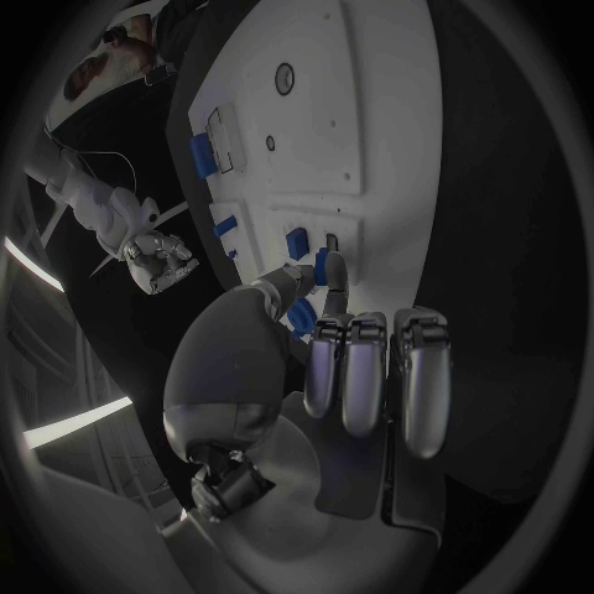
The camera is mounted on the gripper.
Input: Guess how far the spot at pixel (x=159, y=375) is from the lens. Report lengths in meters.
Output: The depth is 0.908 m.
Input: Camera-wise, the spot at pixel (x=277, y=151) or the spot at pixel (x=397, y=131), which is closer?
Output: The spot at pixel (x=397, y=131) is closer.
Input: What's the distance from my viewpoint to the spot at pixel (x=276, y=262) in meters?
Output: About 0.240 m from the camera.
Input: I want to know how far the spot at pixel (x=438, y=286) is from the camera. Report lengths in meters.
Output: About 0.098 m from the camera.
Input: In this picture, how far from the camera is the spot at pixel (x=433, y=212) in meters?
Output: Approximately 0.077 m.
